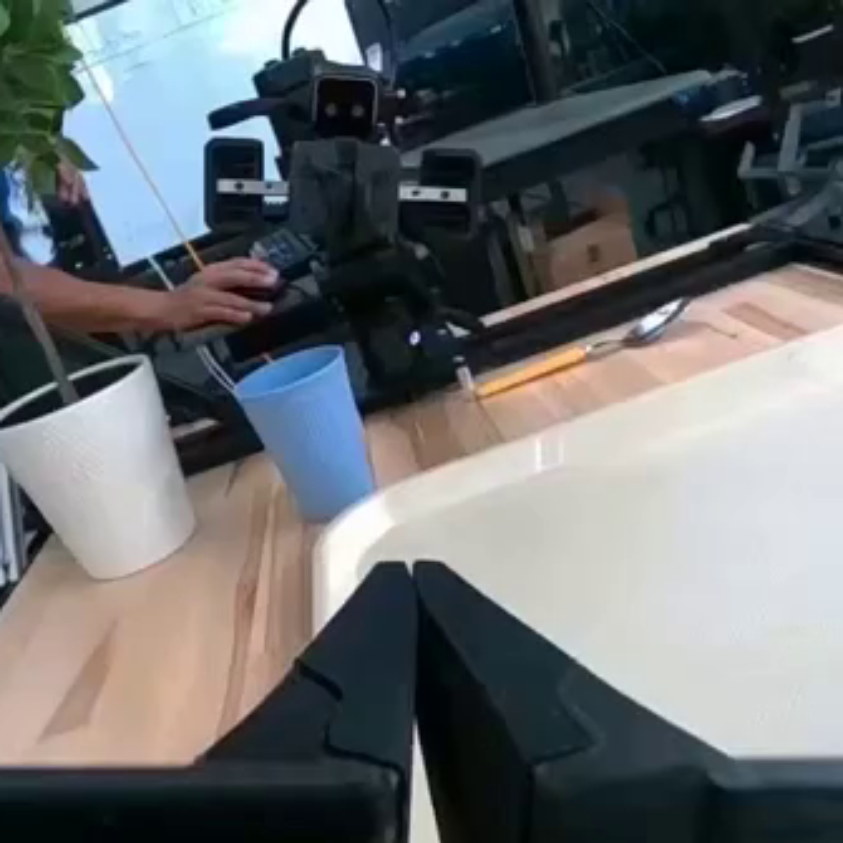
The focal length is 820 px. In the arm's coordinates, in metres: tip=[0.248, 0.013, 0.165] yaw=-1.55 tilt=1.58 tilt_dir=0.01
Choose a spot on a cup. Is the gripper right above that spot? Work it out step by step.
Cup: at (310, 429)
Spot straight below the gripper: below the picture
Gap right in the picture ≈ -0.062 m
Gap up in the picture ≈ 0.427 m
Picture right, in the arm's axes = (cos(yaw), sin(yaw)) = (cos(-1.55), sin(-1.55)) = (0.021, -1.000)
Picture up, in the arm's axes = (-sin(yaw), cos(yaw)) = (1.000, 0.021)
Move = gap right × picture right + gap up × picture up = -0.062 × (0.021, -1.000) + 0.427 × (1.000, 0.021) = (0.426, 0.071) m
Target = tip + move = (0.248, 0.013) + (0.426, 0.071) = (0.674, 0.084) m
Length of the move = √(0.426² + 0.071²) = 0.432 m
Lined up (within 0.02 m)? 0.432 ≥ 0.02, so no
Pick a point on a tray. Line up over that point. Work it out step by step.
Tray: at (778, 529)
Spot straight below the gripper: below the picture
Gap right in the picture ≈ 0.156 m
Gap up in the picture ≈ 0.262 m
Picture right, in the arm's axes = (cos(yaw), sin(yaw)) = (cos(-1.55), sin(-1.55)) = (0.021, -1.000)
Picture up, in the arm's axes = (-sin(yaw), cos(yaw)) = (1.000, 0.021)
Move = gap right × picture right + gap up × picture up = 0.156 × (0.021, -1.000) + 0.262 × (1.000, 0.021) = (0.265, -0.150) m
Target = tip + move = (0.248, 0.013) + (0.265, -0.150) = (0.513, -0.137) m
Length of the move = √(0.265² + (-0.150)²) = 0.305 m
Lined up before the move (within 0.02 m)? 0.305 ≥ 0.02, so no
